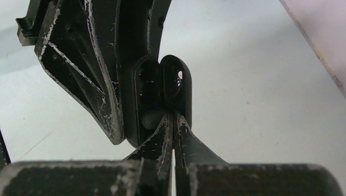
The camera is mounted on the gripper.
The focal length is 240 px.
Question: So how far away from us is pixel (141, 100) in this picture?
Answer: The z-distance from the camera to pixel (141, 100) is 14.9 centimeters.

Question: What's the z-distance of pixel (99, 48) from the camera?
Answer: In camera coordinates, pixel (99, 48) has a depth of 13.4 centimeters.

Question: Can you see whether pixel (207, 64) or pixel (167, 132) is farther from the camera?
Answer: Measured from the camera, the farther of pixel (207, 64) and pixel (167, 132) is pixel (207, 64).

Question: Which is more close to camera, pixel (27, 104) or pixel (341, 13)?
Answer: Weighing pixel (27, 104) against pixel (341, 13) for camera distance, the nearer is pixel (27, 104).

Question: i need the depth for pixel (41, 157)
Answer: The range from the camera to pixel (41, 157) is 40.8 centimeters.

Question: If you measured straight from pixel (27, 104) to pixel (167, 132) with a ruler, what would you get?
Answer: The real-world distance between pixel (27, 104) and pixel (167, 132) is approximately 41.2 centimeters.

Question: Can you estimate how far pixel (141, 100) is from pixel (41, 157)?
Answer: Pixel (41, 157) and pixel (141, 100) are 34.6 centimeters apart.

